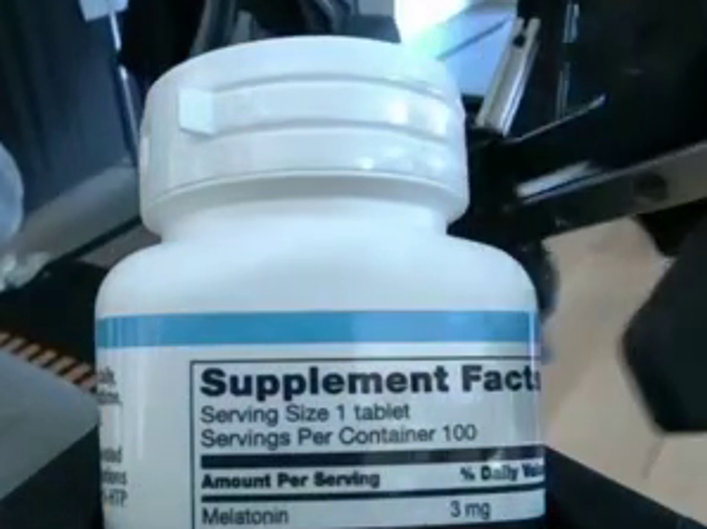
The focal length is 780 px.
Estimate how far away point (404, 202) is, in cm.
8.1
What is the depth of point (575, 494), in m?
0.083
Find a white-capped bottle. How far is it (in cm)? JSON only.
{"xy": [321, 373], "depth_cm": 7.3}
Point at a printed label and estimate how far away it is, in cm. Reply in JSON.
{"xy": [328, 482], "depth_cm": 7.2}
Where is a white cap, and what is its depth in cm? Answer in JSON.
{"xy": [281, 110], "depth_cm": 7.8}
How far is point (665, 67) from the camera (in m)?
0.149
